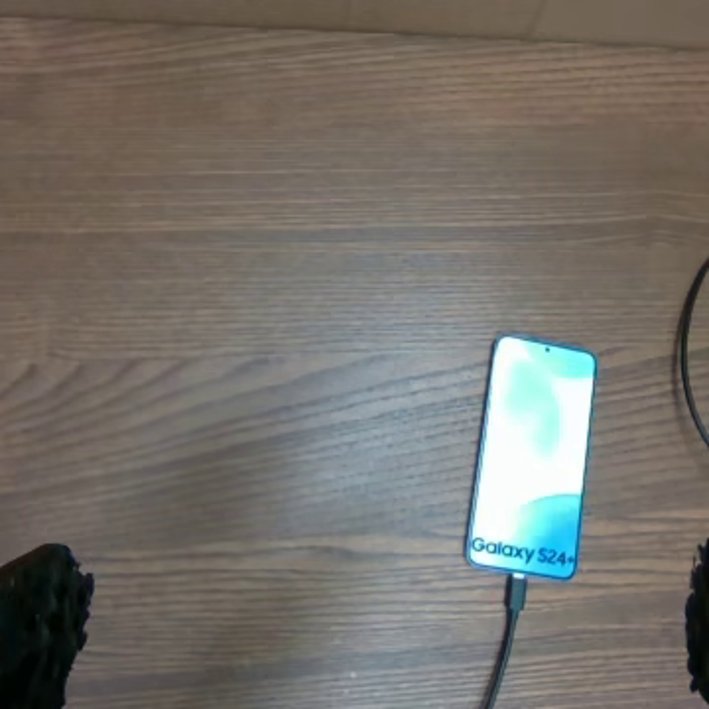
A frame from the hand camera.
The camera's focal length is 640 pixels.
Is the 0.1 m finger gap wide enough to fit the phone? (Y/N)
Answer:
Y
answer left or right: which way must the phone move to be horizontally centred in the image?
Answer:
Left
